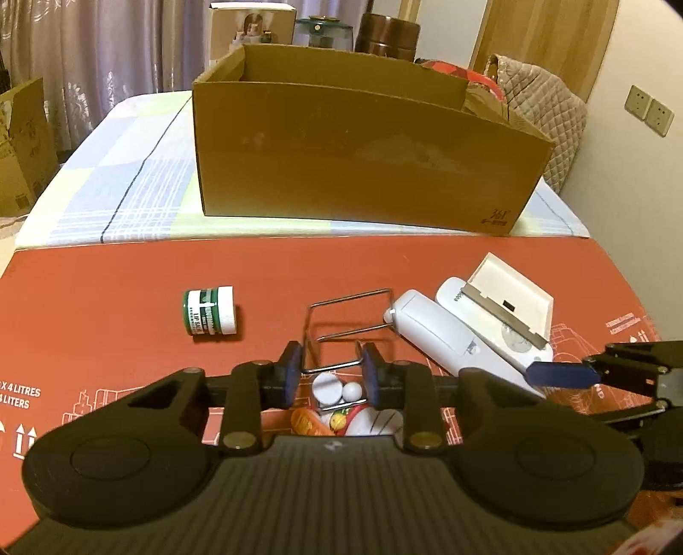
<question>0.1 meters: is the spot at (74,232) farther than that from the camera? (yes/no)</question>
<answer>yes</answer>
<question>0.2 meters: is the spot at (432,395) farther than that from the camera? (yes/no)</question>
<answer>no</answer>
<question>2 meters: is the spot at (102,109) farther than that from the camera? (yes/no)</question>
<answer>no</answer>
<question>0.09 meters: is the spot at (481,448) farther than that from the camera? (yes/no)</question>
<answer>no</answer>
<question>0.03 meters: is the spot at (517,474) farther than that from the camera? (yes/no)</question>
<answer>yes</answer>
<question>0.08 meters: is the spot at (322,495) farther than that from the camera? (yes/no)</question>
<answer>no</answer>
